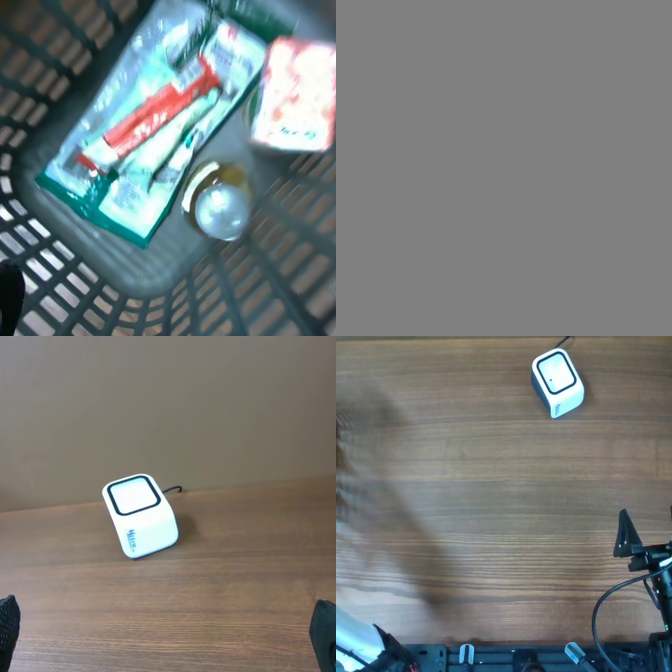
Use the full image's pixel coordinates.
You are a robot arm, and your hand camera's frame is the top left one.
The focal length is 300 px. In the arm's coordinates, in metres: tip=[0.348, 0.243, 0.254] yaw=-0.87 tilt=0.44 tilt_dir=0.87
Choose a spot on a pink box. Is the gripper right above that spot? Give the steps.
Pink box: pixel (299, 93)
Where the gripper would land: (196, 198)
Offset right in the picture ≈ 0.075 m
Offset up in the picture ≈ 0.086 m
Picture right, in the arm's axes = (cos(yaw), sin(yaw)) = (cos(-0.87), sin(-0.87)) = (0.645, -0.764)
Picture up, in the arm's axes = (-sin(yaw), cos(yaw)) = (0.764, 0.645)
Move = offset right × picture right + offset up × picture up = 0.075 × (0.645, -0.764) + 0.086 × (0.764, 0.645) = (0.114, -0.002) m
Goal = tip + move = (0.348, 0.243) + (0.114, -0.002) = (0.462, 0.241) m
Length of the move = √(0.114² + (-0.002)²) = 0.114 m
Lined up (within 0.02 m)? 0.114 ≥ 0.02, so no
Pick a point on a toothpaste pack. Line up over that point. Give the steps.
Toothpaste pack: pixel (147, 140)
Where the gripper would land: (196, 198)
Offset right in the picture ≈ -0.050 m
Offset up in the picture ≈ 0.058 m
Picture right, in the arm's axes = (cos(yaw), sin(yaw)) = (cos(-0.87), sin(-0.87)) = (0.645, -0.764)
Picture up, in the arm's axes = (-sin(yaw), cos(yaw)) = (0.764, 0.645)
Move = offset right × picture right + offset up × picture up = -0.050 × (0.645, -0.764) + 0.058 × (0.764, 0.645) = (0.012, 0.076) m
Goal = tip + move = (0.348, 0.243) + (0.012, 0.076) = (0.360, 0.319) m
Length of the move = √(0.012² + 0.076²) = 0.077 m
Lined up to begin with (within 0.02 m)? 0.077 ≥ 0.02, so no
